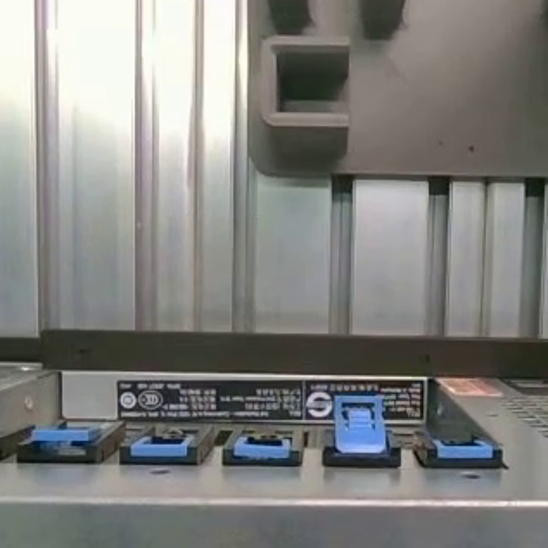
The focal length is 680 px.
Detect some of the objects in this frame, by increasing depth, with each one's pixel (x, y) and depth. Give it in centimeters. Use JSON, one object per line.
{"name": "blue black latch", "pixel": [59, 443], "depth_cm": 13.7}
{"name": "blue black latch", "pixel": [168, 446], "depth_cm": 13.7}
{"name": "blue black latch", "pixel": [241, 448], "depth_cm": 13.7}
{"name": "blue black latch", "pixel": [460, 450], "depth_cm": 13.8}
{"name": "blue black latch", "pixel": [362, 438], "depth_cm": 14.5}

